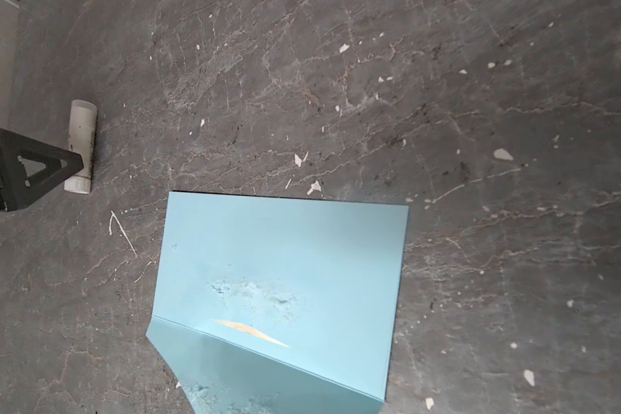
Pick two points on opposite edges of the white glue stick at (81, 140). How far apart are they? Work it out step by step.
True size ≈ 9.9 cm
Opposite edges: (76, 192), (85, 101)
Apparent size = sqrt((85 - 76)^2 + (192 - 101)^2) = 91 px
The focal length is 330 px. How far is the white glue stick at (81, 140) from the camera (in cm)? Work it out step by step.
Depth = focal length * true size / apparent size = 330 * 9.9 / 91 = 35.9 cm
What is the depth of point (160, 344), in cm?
29.8
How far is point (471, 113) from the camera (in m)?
0.182
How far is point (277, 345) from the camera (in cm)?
23.6
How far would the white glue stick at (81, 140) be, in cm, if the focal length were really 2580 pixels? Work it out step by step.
Depth = focal length * true size / apparent size = 2580 * 9.9 / 91 = 280.7 cm
